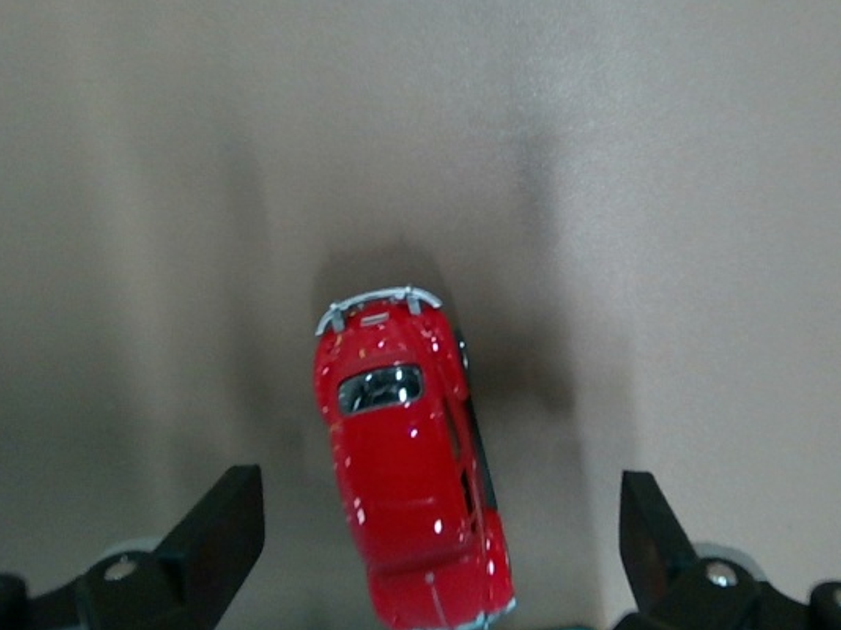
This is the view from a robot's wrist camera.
How far is the toy at (391,380) from the end of the gripper fingers?
Options: 0.02 m | 0.03 m
0.03 m
